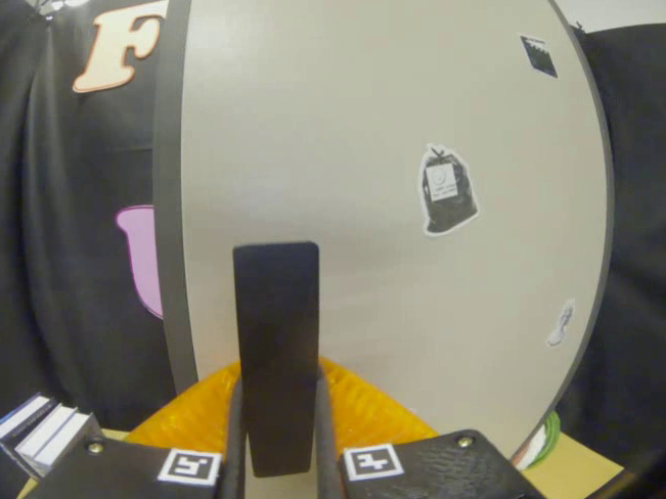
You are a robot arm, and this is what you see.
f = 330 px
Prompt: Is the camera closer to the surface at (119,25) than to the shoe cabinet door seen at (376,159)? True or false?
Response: False

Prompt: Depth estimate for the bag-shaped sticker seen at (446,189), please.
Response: Approx. 166 mm

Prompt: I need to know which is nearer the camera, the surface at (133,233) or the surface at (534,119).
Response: The surface at (534,119)

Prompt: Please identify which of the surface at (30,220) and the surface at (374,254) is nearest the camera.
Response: The surface at (374,254)

